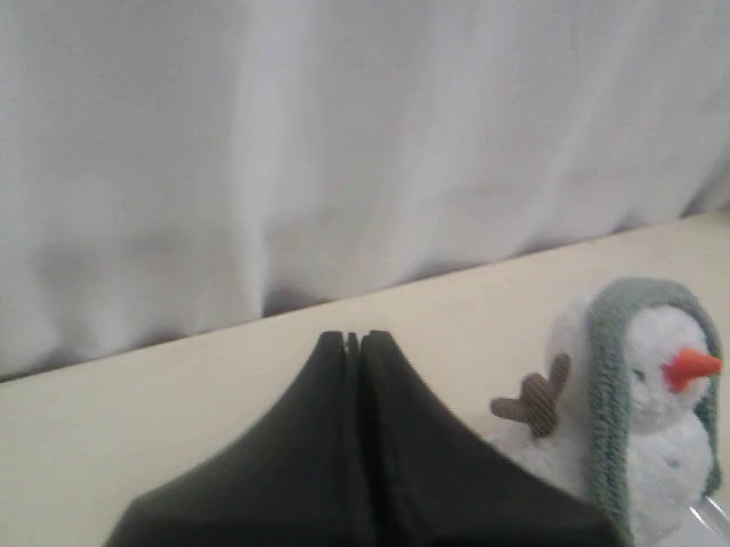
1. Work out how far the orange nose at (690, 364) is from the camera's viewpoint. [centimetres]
35.8 cm.
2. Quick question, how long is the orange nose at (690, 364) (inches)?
1.2 in.
